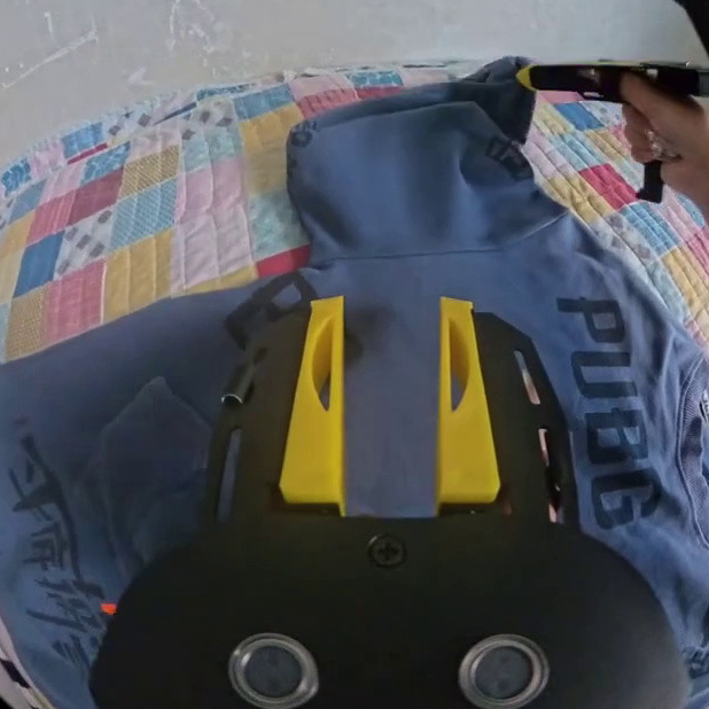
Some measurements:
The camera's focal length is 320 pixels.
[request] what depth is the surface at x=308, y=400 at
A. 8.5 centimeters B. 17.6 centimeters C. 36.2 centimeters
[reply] A
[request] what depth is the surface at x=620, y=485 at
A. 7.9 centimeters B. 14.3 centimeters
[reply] B
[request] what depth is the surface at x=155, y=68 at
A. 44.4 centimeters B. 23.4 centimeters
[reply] B
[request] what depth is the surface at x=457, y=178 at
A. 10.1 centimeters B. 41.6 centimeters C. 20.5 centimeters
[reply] C
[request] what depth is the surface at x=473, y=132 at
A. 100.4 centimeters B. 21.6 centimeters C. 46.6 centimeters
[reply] B
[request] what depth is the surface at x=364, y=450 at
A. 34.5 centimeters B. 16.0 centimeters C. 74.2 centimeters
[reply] B
